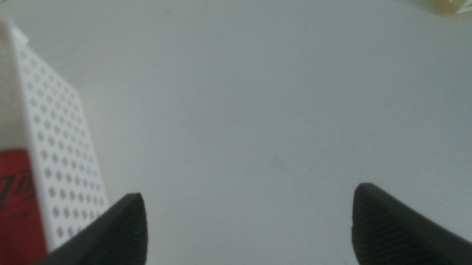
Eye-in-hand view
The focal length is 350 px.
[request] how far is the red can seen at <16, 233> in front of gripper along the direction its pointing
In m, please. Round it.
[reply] 0.18 m along the approach axis.
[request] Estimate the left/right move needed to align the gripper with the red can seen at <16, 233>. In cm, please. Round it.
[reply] Should be 21 cm to the left.
